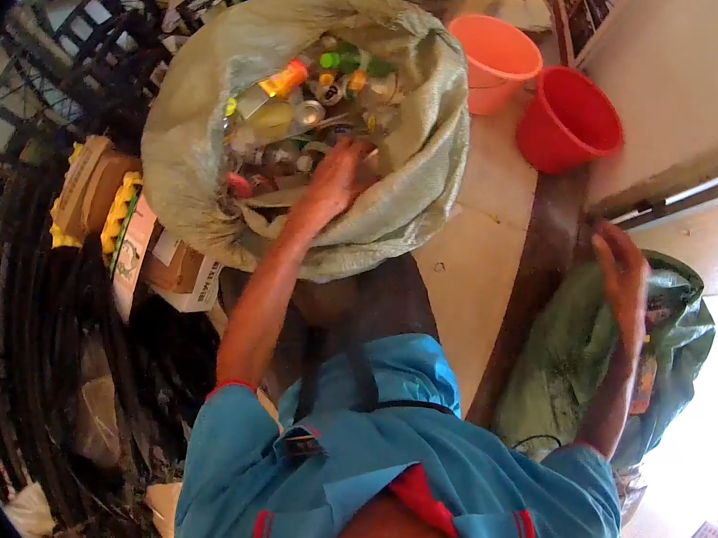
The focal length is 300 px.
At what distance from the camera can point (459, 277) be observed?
814 millimetres

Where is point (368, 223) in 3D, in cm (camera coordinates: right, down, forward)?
(1.2, -6.0, 39.0)

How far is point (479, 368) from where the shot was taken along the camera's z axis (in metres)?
0.76

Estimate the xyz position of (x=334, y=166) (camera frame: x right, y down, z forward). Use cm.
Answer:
(-3.3, -13.2, 36.6)

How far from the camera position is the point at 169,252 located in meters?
0.60

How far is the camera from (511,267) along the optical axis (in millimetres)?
810

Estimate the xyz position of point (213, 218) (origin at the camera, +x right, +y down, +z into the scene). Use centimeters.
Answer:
(-22.8, -7.7, 41.7)

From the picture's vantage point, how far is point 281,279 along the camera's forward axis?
36.0 cm

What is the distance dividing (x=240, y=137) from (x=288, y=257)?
1.136 feet

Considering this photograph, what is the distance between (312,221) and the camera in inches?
14.22

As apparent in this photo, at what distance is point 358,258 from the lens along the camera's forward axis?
475mm

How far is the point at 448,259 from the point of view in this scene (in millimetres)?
819

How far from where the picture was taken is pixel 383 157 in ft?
1.28
